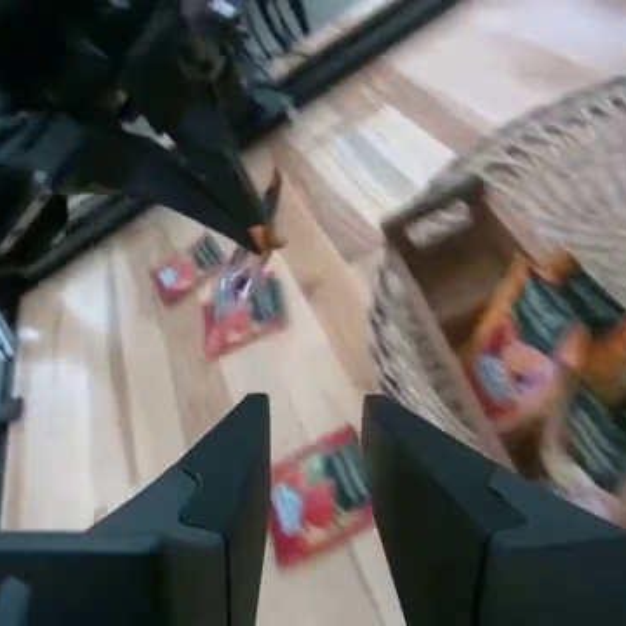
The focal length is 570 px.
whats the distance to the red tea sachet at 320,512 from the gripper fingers 250 mm
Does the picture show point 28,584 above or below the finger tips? below
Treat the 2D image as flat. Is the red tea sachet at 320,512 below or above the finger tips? below
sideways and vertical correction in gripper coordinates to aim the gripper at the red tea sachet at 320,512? right 24 mm, then down 172 mm
